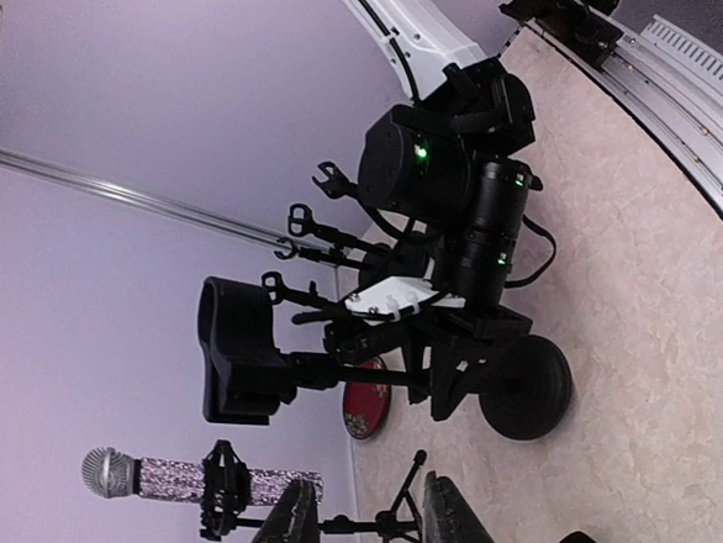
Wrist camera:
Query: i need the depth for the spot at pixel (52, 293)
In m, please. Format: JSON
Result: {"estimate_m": 0.694}
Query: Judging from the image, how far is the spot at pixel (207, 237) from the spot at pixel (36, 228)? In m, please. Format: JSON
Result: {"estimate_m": 0.407}
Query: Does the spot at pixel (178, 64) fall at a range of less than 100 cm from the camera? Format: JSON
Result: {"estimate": true}
